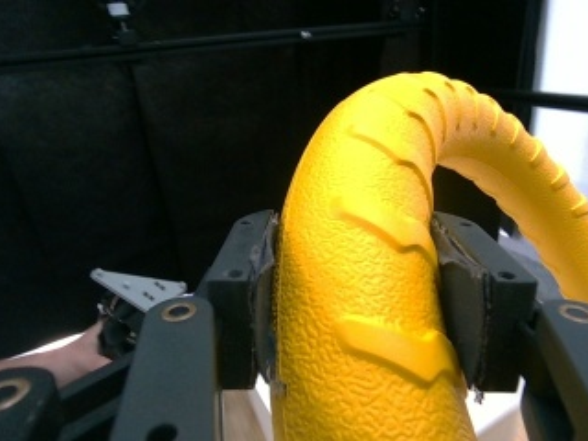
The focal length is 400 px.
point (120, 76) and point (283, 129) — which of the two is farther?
point (283, 129)

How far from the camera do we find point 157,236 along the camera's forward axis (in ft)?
4.67

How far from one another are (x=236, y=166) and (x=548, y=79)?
1.10 metres

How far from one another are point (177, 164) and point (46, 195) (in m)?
0.39

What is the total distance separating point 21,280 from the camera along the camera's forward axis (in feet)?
4.18

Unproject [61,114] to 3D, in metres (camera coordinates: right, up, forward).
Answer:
(-0.650, 0.297, 1.158)

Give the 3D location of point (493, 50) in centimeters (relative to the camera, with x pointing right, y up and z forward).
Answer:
(64.0, 54.6, 123.6)

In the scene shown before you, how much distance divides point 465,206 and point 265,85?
880 millimetres

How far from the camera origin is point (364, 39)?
1410 mm

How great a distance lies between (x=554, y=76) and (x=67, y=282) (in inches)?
68.18

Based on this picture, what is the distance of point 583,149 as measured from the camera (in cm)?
150.7

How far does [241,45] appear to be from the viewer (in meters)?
1.16

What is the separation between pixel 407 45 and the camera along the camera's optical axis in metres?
1.40

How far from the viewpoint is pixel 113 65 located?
1.18 meters

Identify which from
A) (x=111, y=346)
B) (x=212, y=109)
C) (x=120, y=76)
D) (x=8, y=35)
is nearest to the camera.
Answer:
(x=111, y=346)

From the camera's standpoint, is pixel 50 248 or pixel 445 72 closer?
pixel 50 248

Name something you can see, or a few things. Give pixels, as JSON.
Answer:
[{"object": "yellow toy", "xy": [362, 276]}]

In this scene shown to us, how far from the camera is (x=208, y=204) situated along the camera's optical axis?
1.46 meters
